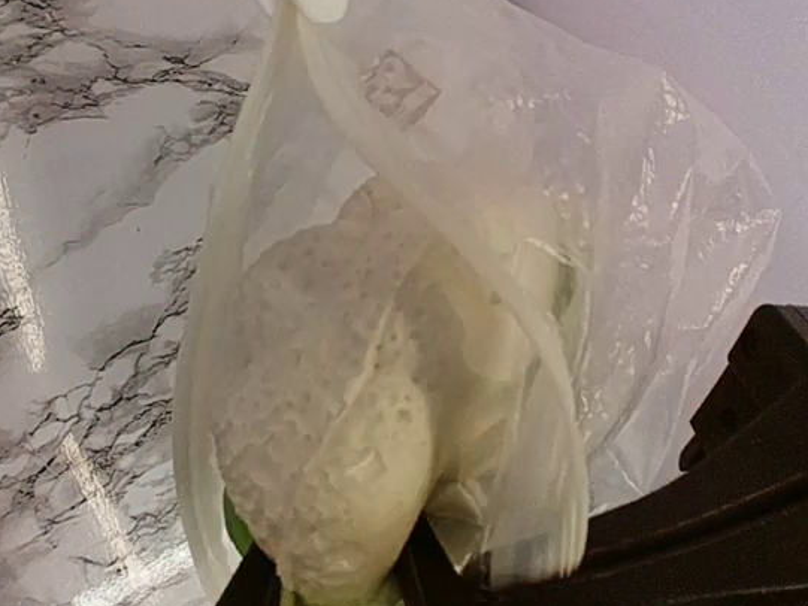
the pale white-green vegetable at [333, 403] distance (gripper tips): 4 cm
